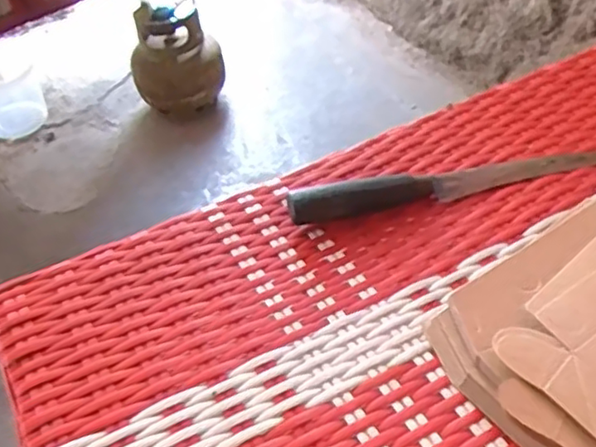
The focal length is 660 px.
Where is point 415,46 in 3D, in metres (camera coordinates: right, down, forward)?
(0.361, -0.545, 2.018)

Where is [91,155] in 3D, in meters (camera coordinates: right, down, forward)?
(-0.539, -0.177, 1.710)

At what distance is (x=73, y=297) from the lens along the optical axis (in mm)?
441

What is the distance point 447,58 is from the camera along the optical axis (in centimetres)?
192.4

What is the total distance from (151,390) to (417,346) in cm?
16.4

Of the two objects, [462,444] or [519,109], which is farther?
[519,109]

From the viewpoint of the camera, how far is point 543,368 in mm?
353

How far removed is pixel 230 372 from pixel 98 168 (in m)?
1.370

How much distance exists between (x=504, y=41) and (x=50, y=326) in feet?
5.095

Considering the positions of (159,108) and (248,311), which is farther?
(159,108)

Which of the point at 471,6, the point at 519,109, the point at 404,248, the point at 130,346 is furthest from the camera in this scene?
the point at 471,6

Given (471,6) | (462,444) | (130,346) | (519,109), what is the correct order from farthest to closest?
1. (471,6)
2. (519,109)
3. (130,346)
4. (462,444)

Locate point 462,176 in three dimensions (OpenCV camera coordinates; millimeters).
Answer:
(126, -36, 502)

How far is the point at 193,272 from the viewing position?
454 mm

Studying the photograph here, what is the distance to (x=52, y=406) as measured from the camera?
38.3 cm

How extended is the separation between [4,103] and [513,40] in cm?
134.7

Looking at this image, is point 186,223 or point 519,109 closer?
point 186,223

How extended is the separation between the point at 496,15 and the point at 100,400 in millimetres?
1614

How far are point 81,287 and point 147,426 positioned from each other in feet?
0.391

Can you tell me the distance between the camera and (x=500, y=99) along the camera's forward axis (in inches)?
22.53

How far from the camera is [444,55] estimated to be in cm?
193.6

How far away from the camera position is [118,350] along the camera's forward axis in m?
0.411

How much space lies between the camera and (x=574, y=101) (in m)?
0.570
